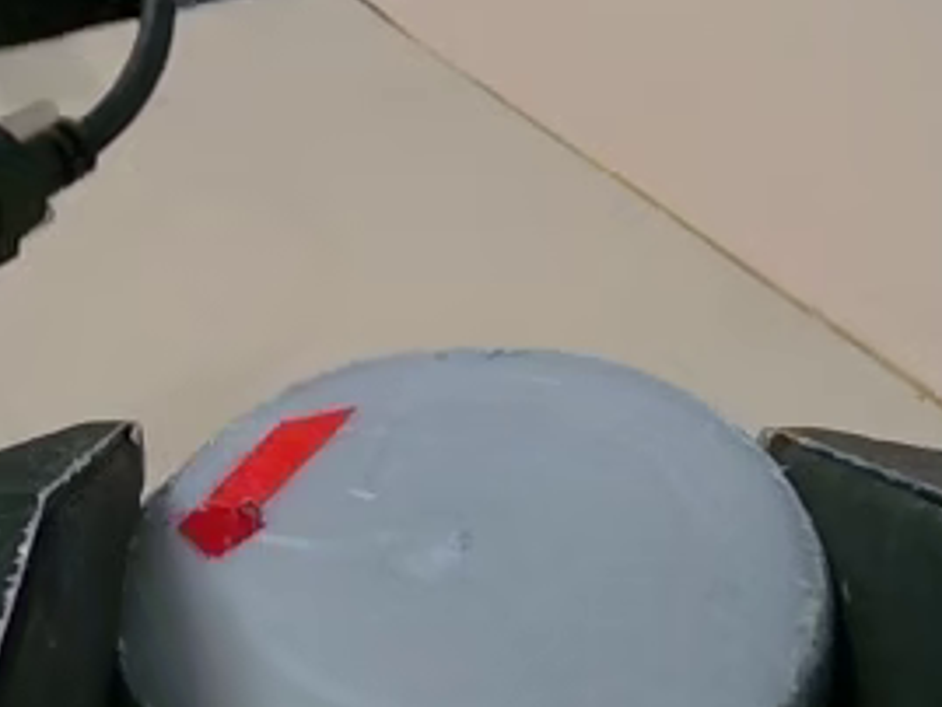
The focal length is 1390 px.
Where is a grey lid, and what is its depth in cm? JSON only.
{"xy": [471, 621], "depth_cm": 8.6}
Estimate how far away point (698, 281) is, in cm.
44.8
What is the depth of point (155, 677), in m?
0.085
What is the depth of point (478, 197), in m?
0.508
